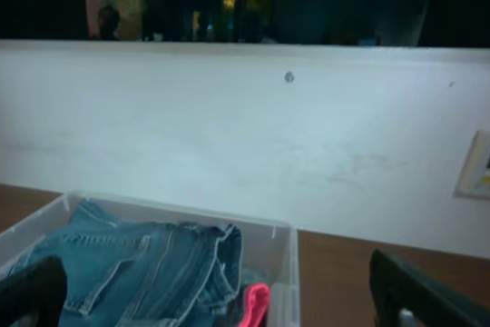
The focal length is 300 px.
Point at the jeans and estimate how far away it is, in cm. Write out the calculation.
Location: (152, 272)
Edge pixels: (16, 262), (240, 265)
Span in pixels = sqrt((240 - 16)^2 + (265 - 262)^2) = 224 px
True span ≈ 29.2 cm
Depth = focal length * true span / span in pixels = 300 * 29.2 / 224 = 39.1 cm
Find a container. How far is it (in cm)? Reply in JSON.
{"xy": [269, 236], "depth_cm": 44.6}
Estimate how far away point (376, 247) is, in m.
0.62
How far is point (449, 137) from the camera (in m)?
0.55
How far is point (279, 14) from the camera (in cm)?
57.7
